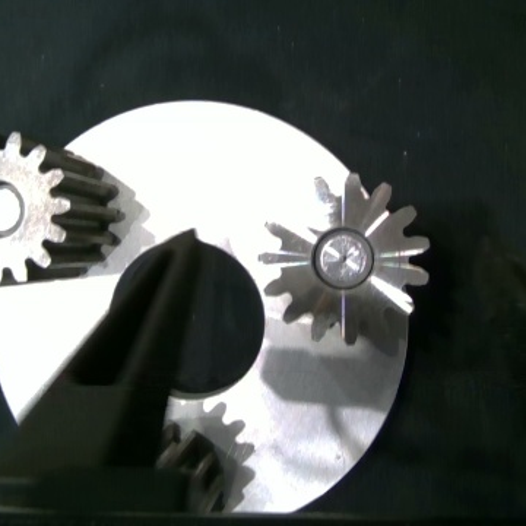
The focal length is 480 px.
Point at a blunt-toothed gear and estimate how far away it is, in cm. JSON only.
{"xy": [27, 218], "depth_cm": 12.7}
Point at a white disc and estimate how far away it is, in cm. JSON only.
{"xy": [208, 161], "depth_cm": 14.7}
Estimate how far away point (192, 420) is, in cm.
15.0
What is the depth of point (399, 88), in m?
0.148
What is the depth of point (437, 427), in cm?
14.9
